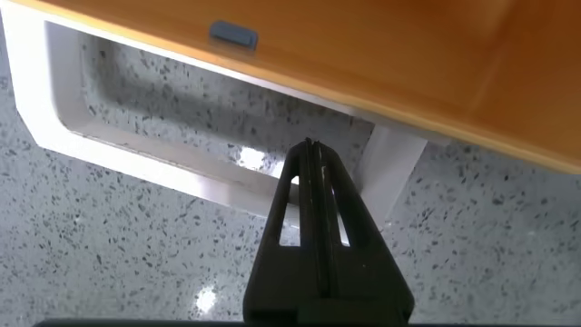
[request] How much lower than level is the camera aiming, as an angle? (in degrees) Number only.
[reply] 68
